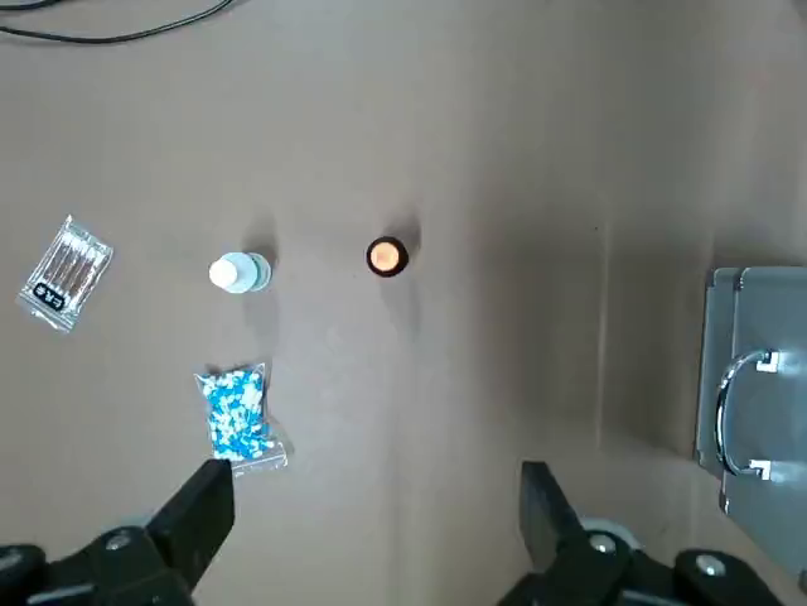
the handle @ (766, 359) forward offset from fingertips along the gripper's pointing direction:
27 centimetres
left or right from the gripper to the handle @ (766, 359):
right
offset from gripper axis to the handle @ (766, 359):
right 32 centimetres / down 3 centimetres
